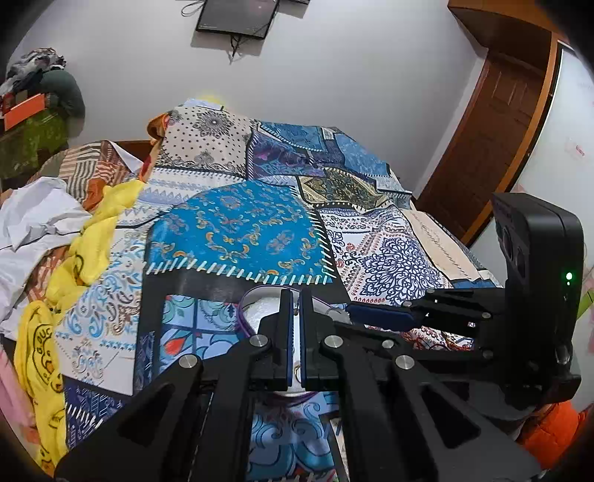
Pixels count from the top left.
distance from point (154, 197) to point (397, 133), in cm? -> 188.0 centimeters.
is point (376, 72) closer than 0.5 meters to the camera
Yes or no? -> No.
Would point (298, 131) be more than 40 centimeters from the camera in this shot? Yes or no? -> Yes.
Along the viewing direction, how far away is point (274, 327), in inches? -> 3.6 inches.
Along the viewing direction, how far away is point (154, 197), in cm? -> 38.0 centimeters.
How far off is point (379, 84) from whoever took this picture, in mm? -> 1300 millimeters.
